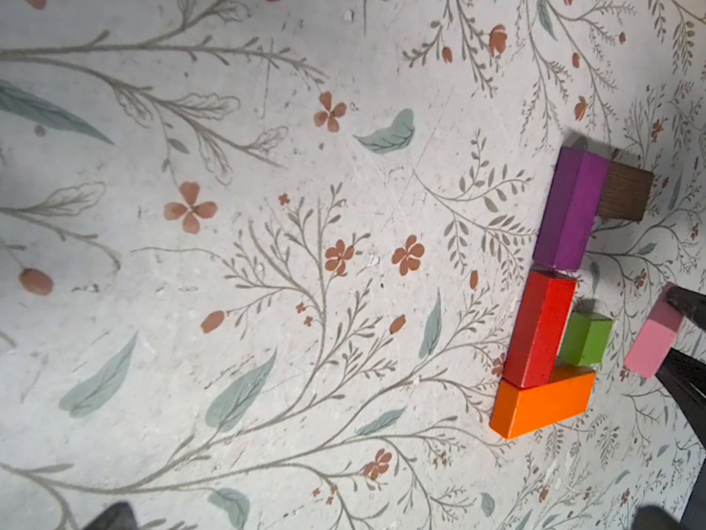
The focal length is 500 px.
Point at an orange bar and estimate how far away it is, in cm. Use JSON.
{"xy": [528, 408], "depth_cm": 27.7}
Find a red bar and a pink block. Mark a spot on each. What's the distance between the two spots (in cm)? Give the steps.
Red bar: pixel (543, 316), depth ≈ 26.2 cm
Pink block: pixel (655, 340), depth ≈ 24.8 cm
Gap across the image ≈ 5.3 cm
Depth gap = 26.2 − 24.8 = 1.4 cm
Total distance = √(gap across the image² + depth gap²) = √(5.3² + 1.4²) = 5.5 cm
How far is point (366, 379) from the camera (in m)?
0.21
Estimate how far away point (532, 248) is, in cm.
26.4
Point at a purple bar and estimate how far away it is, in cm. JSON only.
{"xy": [582, 169], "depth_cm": 24.9}
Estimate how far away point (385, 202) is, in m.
0.19
